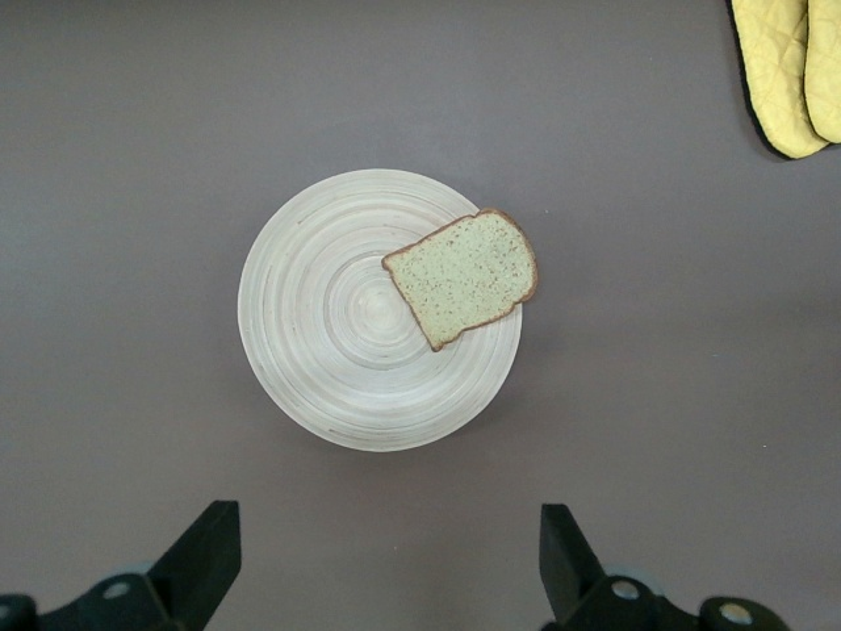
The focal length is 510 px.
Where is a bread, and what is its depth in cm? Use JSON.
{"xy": [463, 278], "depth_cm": 52.2}
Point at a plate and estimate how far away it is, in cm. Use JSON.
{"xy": [330, 347], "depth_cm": 56.7}
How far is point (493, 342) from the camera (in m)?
0.544
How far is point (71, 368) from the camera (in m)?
0.572
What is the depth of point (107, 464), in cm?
58.9
